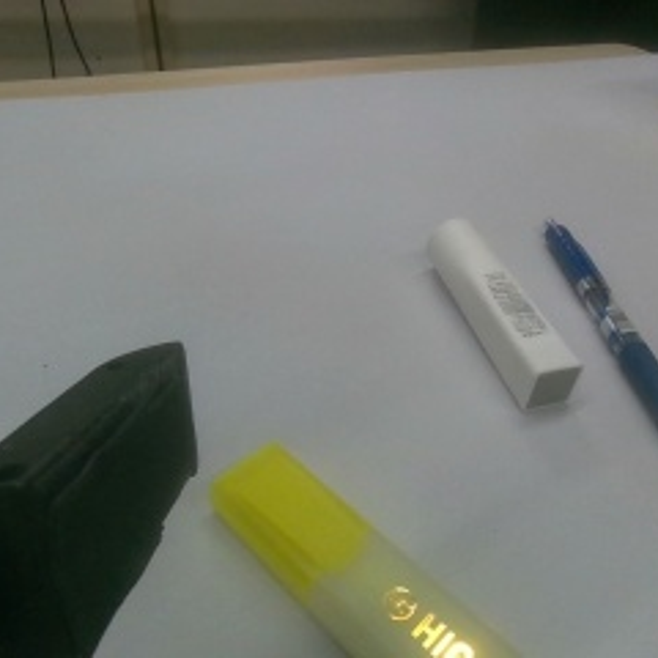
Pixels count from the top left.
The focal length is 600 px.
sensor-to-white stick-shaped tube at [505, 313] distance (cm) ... 21.0
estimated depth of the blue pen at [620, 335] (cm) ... 22.6
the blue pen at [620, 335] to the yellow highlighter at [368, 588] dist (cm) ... 14.1
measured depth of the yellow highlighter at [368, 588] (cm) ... 13.5
